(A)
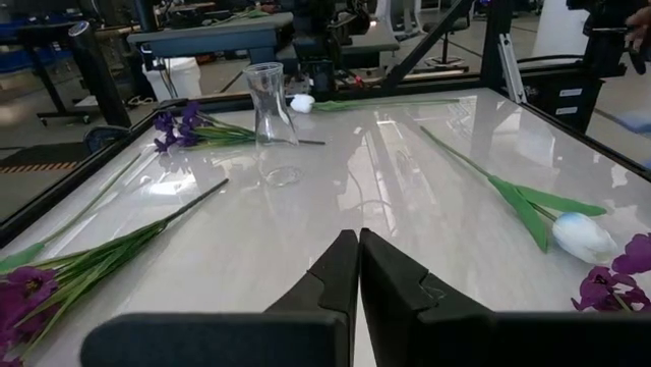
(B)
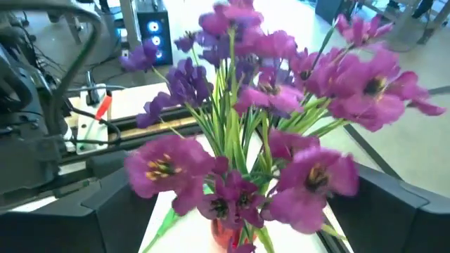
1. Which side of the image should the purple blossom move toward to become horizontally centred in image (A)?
left
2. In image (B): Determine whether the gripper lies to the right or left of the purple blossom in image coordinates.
right
